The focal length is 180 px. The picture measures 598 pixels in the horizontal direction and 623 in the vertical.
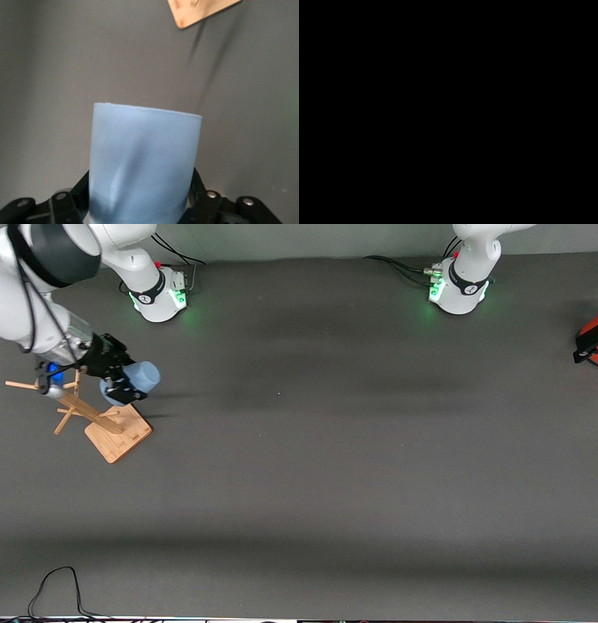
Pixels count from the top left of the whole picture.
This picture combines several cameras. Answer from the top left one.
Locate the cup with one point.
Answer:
(145, 159)

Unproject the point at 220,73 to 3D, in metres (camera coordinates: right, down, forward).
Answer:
(0.175, -0.101, 0.456)

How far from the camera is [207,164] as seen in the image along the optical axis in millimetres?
551

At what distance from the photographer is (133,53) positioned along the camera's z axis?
0.447m

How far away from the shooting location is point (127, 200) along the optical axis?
0.105 metres

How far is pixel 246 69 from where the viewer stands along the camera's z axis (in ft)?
1.480

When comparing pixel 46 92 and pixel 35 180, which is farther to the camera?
pixel 35 180

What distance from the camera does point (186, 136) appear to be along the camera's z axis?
4.24 inches

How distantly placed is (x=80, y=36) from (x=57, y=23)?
0.060 metres

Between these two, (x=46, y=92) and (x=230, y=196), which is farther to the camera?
(x=230, y=196)

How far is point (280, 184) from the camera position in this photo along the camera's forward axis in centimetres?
56.7

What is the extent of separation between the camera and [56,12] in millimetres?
421

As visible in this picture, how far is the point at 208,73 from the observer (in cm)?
45.7

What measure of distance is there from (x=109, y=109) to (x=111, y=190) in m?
0.049

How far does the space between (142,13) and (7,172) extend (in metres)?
0.646

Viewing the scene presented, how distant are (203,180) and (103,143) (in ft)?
1.760

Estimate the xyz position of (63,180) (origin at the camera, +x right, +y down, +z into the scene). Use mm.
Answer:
(-289, 225, 591)

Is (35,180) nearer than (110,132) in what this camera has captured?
No
